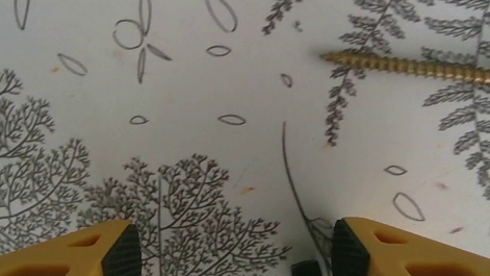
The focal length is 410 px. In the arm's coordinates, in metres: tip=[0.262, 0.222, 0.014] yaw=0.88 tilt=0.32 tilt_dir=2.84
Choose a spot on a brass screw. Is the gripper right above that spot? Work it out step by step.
Brass screw: at (426, 72)
Spot straight below the gripper: (238, 233)
Offset right in the image: about 0.040 m
Offset up in the image: about 0.038 m
Image right, in the arm's axes = (cos(yaw), sin(yaw)) = (cos(0.88), sin(0.88)) = (0.637, 0.771)
Image up, in the arm's axes = (-sin(yaw), cos(yaw)) = (-0.771, 0.637)
Move = offset right * image right + offset up * image up = 0.040 * (0.637, 0.771) + 0.038 * (-0.771, 0.637) = (-0.004, 0.055) m
New position = tip + move = (0.262, 0.222) + (-0.004, 0.055) = (0.258, 0.277) m
Length of the move = sqrt((-0.004)^2 + 0.055^2) = 0.055 m
Lined up (within 0.02 m)? 0.055 >= 0.02, so no
